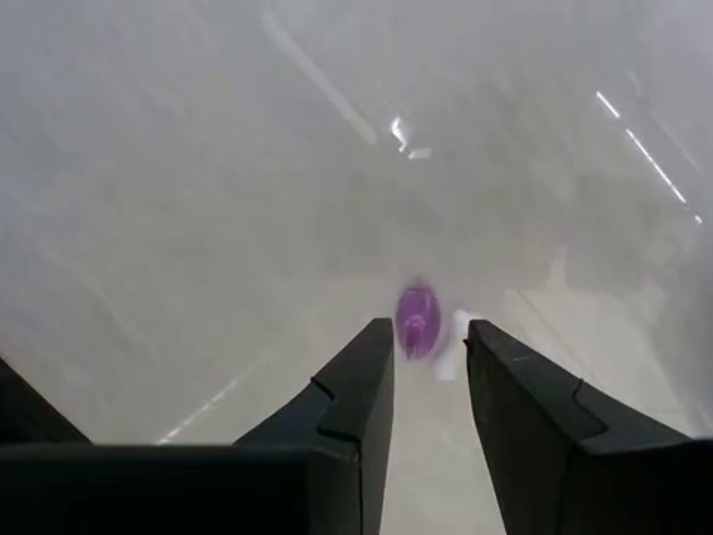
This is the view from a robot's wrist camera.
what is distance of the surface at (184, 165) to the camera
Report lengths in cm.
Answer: 16.5 centimetres
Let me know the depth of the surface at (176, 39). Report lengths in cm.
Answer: 15.4 centimetres
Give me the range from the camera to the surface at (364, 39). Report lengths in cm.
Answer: 14.1 centimetres
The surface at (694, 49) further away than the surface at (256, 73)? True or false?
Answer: false
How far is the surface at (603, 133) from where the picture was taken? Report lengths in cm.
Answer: 13.3 centimetres
